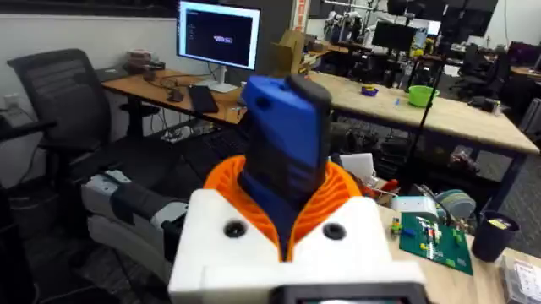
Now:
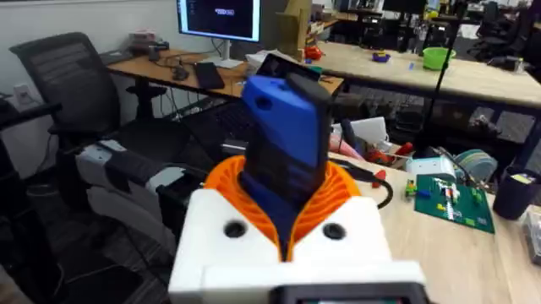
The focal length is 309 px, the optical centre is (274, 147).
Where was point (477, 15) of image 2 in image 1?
[459, 55]
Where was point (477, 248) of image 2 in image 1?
[456, 288]
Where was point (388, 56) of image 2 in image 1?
[376, 90]
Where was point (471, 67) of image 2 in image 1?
[452, 106]
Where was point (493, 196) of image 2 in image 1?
[472, 237]
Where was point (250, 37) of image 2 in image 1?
[246, 65]
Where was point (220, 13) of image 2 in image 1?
[218, 40]
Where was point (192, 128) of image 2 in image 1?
[183, 152]
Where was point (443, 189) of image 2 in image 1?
[426, 229]
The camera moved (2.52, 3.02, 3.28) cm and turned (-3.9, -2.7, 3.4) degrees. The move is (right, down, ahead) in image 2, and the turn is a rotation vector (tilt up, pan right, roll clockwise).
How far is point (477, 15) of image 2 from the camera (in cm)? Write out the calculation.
Same point in image 1: (459, 55)
Lens distortion: small
Without the rotation = (459, 55) rotated by (3.9, 2.7, -3.4) degrees = (477, 16)
Disparity in y = 16 - 15 = 1 px, too small to triangulate
Depth by eye ≈ 622.0 cm
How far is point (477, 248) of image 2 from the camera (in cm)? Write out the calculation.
Same point in image 1: (456, 288)
Lens distortion: small
Without the rotation = (456, 288) rotated by (3.9, 2.7, -3.4) degrees = (478, 256)
Disparity in y = 256 - 248 = 8 px, too small to triangulate
Depth by eye ≈ 61.4 cm
